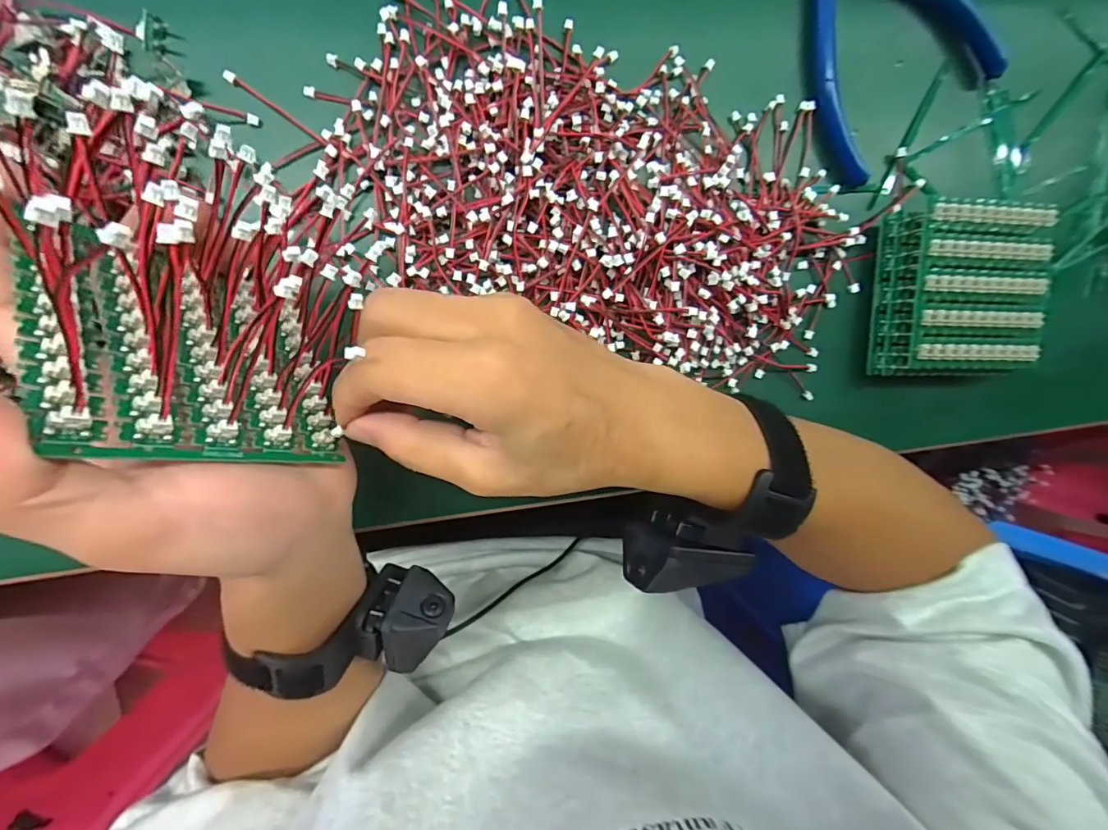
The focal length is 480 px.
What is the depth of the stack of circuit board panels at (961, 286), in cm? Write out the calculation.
Endpoints: (873, 286), (1050, 286)
Actual size ≈ 9.8 cm
Apparent size = 1050 − 873 = 177 px
Distance = focal length × actual size / apparent size = 480 × 9.8 / 177 = 26.6 cm
